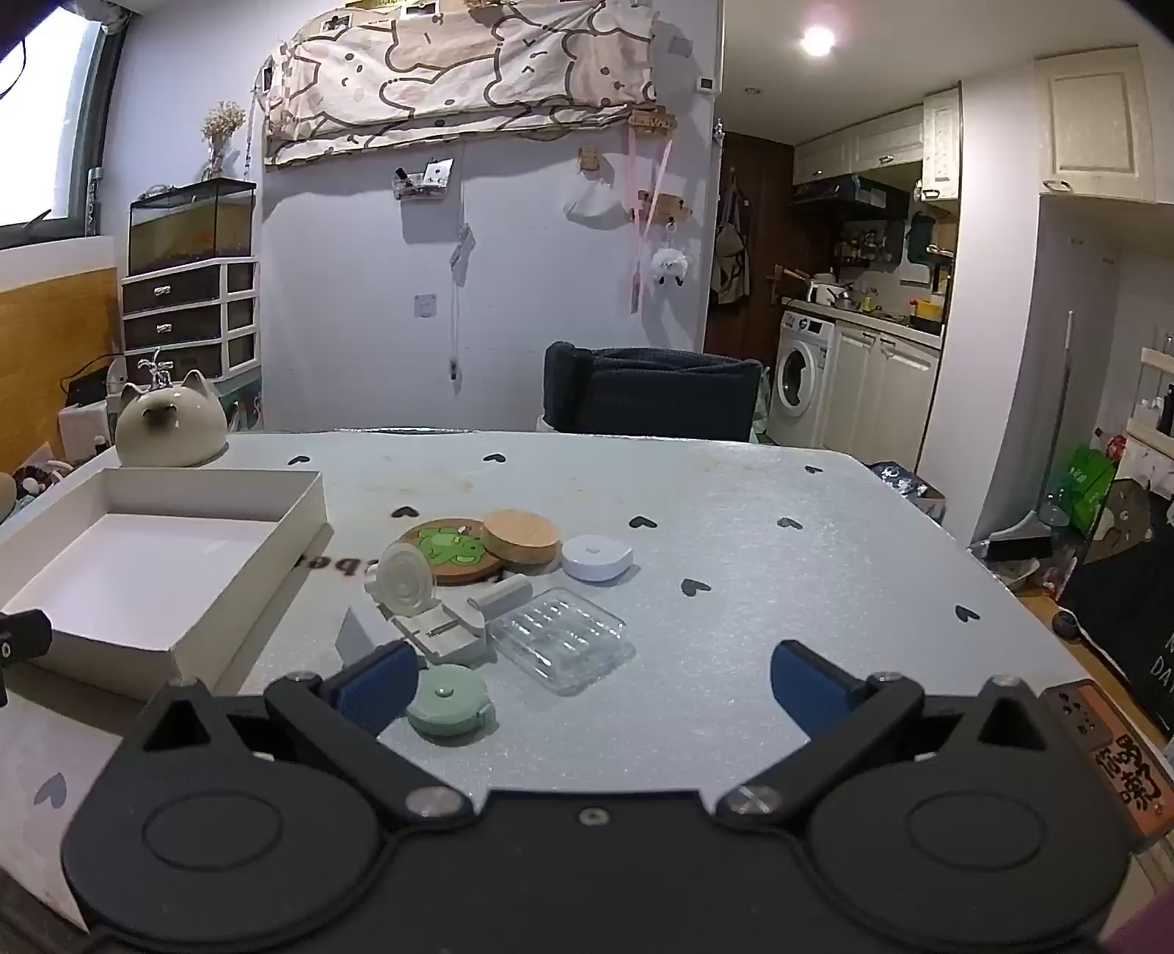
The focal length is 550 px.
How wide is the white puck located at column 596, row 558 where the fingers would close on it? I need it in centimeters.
about 6cm
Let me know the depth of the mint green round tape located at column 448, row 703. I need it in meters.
about 0.29m
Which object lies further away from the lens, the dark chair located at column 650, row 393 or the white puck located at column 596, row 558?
the dark chair
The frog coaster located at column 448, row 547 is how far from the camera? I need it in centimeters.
about 45cm
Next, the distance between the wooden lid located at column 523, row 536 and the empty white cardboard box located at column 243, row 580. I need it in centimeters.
about 23cm
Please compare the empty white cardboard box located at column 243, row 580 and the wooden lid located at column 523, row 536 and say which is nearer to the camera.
the empty white cardboard box
